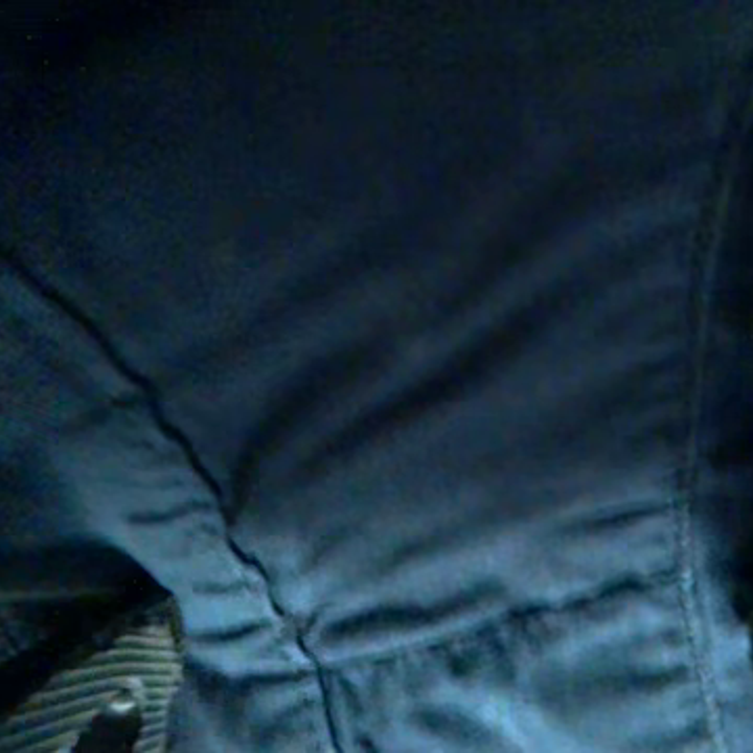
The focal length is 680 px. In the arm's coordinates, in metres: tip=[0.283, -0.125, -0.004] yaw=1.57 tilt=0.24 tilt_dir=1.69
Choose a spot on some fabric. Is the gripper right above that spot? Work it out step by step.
Fabric: at (461, 377)
Where the gripper would land: (457, 615)
Gap right in the picture ≈ 0.001 m
Gap up in the picture ≈ 0.035 m
Picture right, in the arm's axes = (cos(yaw), sin(yaw)) = (cos(1.57), sin(1.57)) = (0.001, 1.000)
Picture up, in the arm's axes = (-sin(yaw), cos(yaw)) = (-1.000, 0.001)
Move = gap right × picture right + gap up × picture up = 0.001 × (0.001, 1.000) + 0.035 × (-1.000, 0.001) = (-0.035, 0.001) m
Target = tip + move = (0.283, -0.125) + (-0.035, 0.001) = (0.248, -0.124) m
Length of the move = √((-0.035)² + 0.001²) = 0.035 m
Lined up (within 0.02 m)? 0.035 ≥ 0.02, so no
